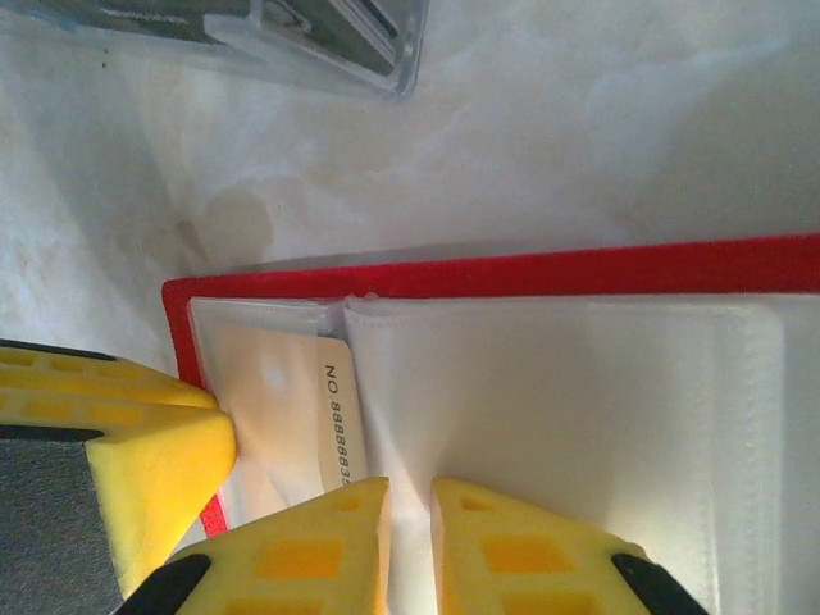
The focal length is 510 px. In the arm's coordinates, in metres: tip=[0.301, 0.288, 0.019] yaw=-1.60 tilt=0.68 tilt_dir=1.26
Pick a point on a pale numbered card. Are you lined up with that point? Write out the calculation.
Pale numbered card: pixel (336, 423)
Where the gripper would land, going straight down: (420, 497)
Gap right in the image: about -0.019 m
Gap up in the image: about 0.010 m
Image right, in the arm's axes = (cos(yaw), sin(yaw)) = (cos(-1.60), sin(-1.60)) = (-0.029, -1.000)
Image up, in the arm's axes = (-sin(yaw), cos(yaw)) = (1.000, -0.029)
Move = gap right * image right + gap up * image up = -0.019 * (-0.029, -1.000) + 0.010 * (1.000, -0.029) = (0.011, 0.019) m
Goal = tip + move = (0.301, 0.288) + (0.011, 0.019) = (0.312, 0.307) m
Length of the move = sqrt(0.011^2 + 0.019^2) = 0.022 m
Lined up (within 0.02 m)? 0.022 >= 0.02, so no
